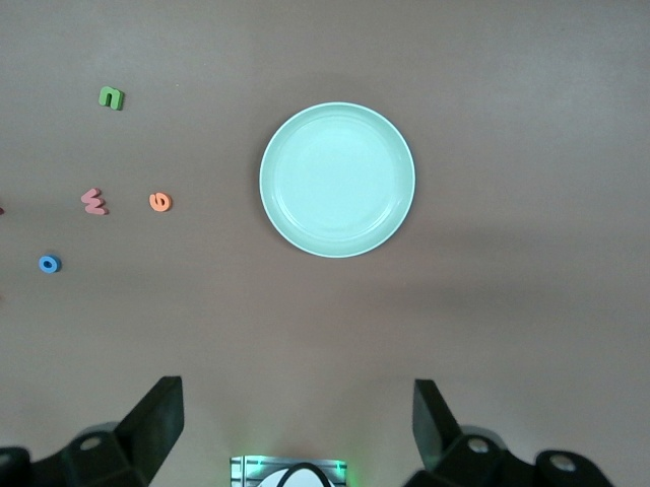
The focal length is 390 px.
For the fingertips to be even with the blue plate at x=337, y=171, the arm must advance 15 inches.
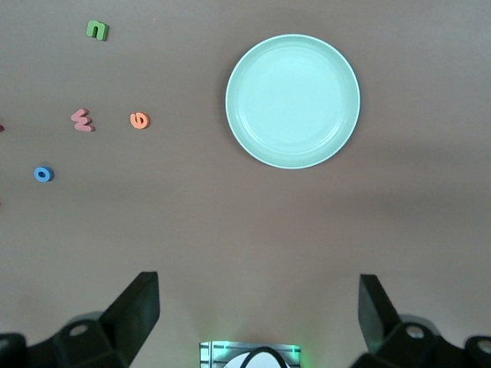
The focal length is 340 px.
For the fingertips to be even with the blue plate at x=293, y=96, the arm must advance 15 inches.
